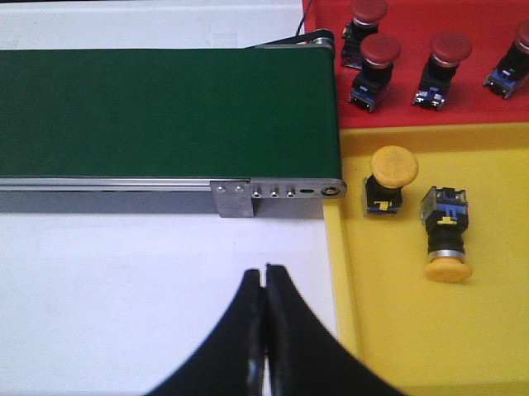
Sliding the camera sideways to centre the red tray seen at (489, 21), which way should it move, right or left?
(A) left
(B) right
B
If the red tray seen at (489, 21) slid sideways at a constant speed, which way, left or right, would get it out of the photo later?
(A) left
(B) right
A
